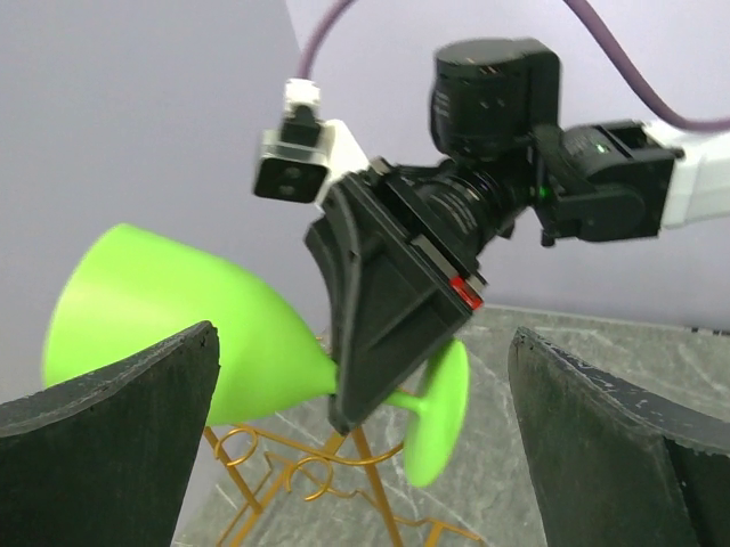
(1) So which is further, point (235,279) or point (396,489)?
(a) point (396,489)
(b) point (235,279)
Solution: a
(2) So which is further, point (600,408) or point (550,154)?
(a) point (550,154)
(b) point (600,408)
Solution: a
(3) So which is further, point (573,403) or point (514,29)?
(a) point (573,403)
(b) point (514,29)
Solution: b
(4) Quick one: depth of point (50,295)?
(a) 0.544 m
(b) 2.878 m
(c) 0.947 m
(d) 1.651 m
Solution: a
(5) Not the pixel distance, the real one: how far is point (573,403) from point (396,489)?
(a) 0.371 m
(b) 1.136 m
(c) 0.649 m
Solution: c
(6) Report the point-to-point distance between point (235,279) and point (514,29).
(a) 0.384 m
(b) 0.618 m
Solution: b
(7) In the actual world, point (550,154) is how far from point (600,408)?
(a) 0.240 m
(b) 0.410 m
Solution: a
